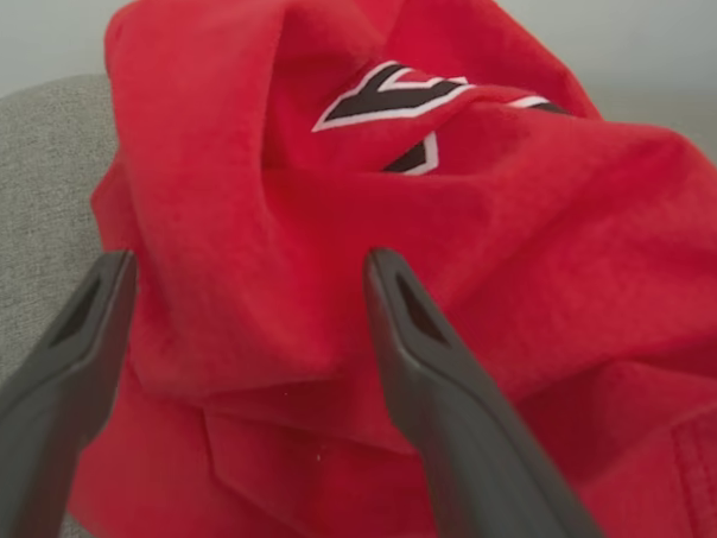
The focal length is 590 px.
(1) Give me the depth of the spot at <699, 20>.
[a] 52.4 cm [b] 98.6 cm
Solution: a
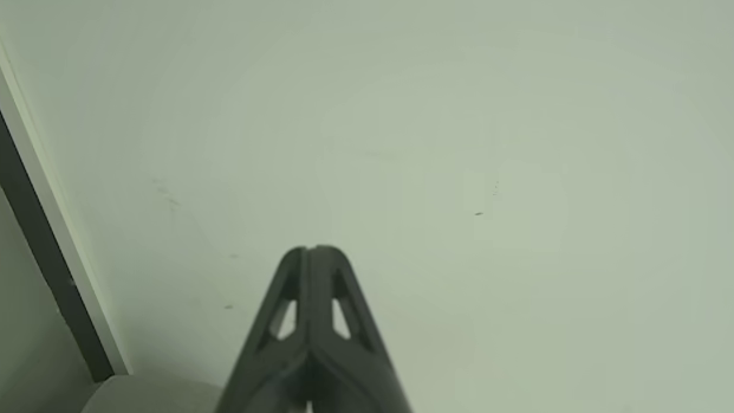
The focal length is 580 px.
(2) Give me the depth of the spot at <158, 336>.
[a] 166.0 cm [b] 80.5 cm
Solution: b
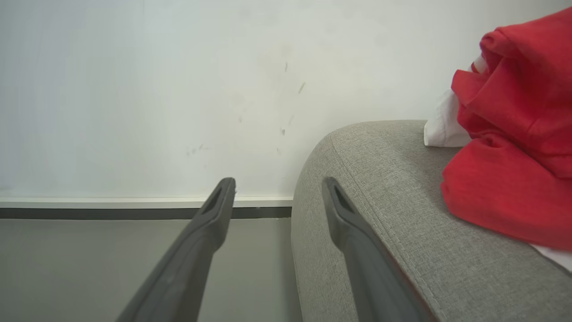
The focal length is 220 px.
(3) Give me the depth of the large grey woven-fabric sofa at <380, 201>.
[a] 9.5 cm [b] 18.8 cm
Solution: b
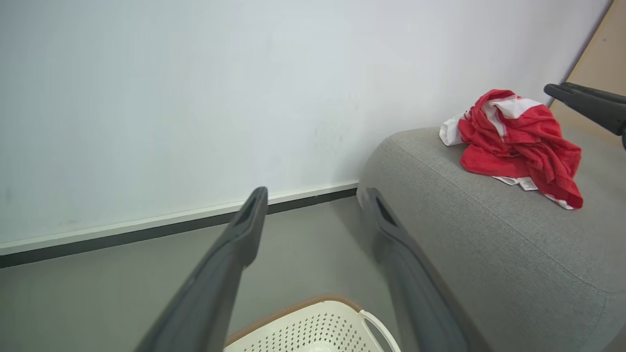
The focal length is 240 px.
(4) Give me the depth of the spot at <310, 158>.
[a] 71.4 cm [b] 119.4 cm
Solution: a
